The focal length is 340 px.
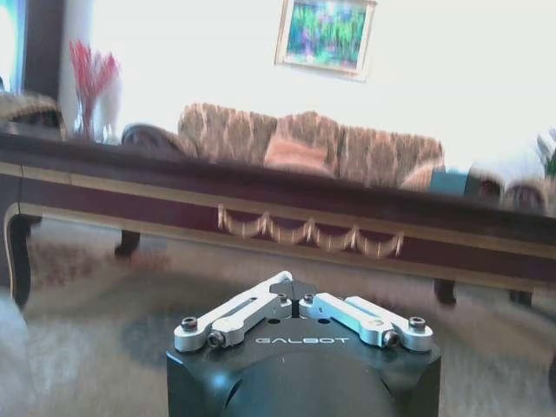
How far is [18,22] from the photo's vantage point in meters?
2.439

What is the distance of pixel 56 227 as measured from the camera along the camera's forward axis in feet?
6.229

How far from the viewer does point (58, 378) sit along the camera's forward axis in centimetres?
71.4

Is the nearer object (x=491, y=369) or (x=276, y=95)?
(x=491, y=369)

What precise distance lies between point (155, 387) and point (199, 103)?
224.6 centimetres

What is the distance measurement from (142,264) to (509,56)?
3179mm

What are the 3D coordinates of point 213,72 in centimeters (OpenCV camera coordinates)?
(-50.9, -116.3, 284.9)

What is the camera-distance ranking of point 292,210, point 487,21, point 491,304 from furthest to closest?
point 487,21, point 491,304, point 292,210

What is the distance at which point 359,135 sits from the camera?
2582 millimetres

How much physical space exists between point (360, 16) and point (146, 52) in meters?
1.803

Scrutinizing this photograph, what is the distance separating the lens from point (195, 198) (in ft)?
2.694

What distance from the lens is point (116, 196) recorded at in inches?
32.53

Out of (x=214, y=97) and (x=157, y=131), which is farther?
(x=214, y=97)

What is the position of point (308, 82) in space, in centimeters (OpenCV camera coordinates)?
(29.1, -107.6, 283.5)

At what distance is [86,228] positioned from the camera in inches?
77.59

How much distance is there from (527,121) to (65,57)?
3.916 meters

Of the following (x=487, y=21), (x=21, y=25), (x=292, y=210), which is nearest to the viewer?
(x=292, y=210)

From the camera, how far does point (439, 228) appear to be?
0.816m

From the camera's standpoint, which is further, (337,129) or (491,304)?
(337,129)

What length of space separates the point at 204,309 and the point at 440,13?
297.2 cm

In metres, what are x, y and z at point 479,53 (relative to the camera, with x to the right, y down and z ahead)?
(1.681, -1.291, 2.760)

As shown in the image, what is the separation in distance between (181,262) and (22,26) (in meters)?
2.256

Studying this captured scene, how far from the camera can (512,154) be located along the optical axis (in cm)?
282.1
